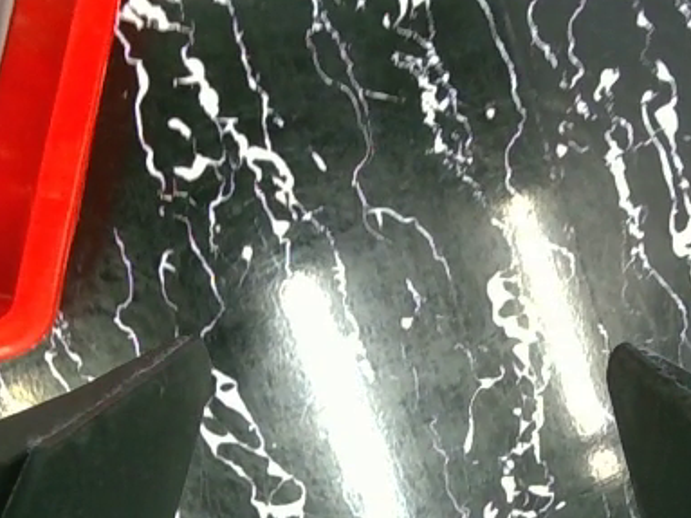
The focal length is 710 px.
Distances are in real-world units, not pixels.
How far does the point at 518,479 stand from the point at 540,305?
98 mm

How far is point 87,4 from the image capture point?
0.868 feet

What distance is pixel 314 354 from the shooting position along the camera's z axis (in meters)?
0.360

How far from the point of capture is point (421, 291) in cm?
37.5

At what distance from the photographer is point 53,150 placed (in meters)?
0.259

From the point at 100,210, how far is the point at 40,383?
82 mm

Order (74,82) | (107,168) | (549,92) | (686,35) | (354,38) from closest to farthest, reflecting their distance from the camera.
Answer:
(74,82) < (107,168) < (354,38) < (549,92) < (686,35)

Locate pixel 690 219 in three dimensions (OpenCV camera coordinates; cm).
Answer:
(21.5, -2.5, 42.0)

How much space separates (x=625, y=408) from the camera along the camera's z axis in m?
0.133

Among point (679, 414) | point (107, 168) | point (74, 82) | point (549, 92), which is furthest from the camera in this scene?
point (549, 92)

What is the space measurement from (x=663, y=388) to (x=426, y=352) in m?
0.264

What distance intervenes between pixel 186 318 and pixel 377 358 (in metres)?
0.098

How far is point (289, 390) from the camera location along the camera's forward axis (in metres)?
0.356

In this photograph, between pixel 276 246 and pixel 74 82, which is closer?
pixel 74 82

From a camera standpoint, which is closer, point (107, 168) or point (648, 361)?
point (648, 361)

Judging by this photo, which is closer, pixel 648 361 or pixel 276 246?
pixel 648 361

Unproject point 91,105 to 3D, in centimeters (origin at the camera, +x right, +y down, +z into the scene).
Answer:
(-9.1, -5.5, 26.2)

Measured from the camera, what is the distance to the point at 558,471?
0.392 m

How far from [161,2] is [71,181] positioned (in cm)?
13.0

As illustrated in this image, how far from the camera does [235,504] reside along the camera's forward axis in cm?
34.7

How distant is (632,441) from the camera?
0.423ft

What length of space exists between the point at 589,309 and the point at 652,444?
0.297 metres

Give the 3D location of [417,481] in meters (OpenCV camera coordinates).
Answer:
(0.039, 0.118, 0.370)
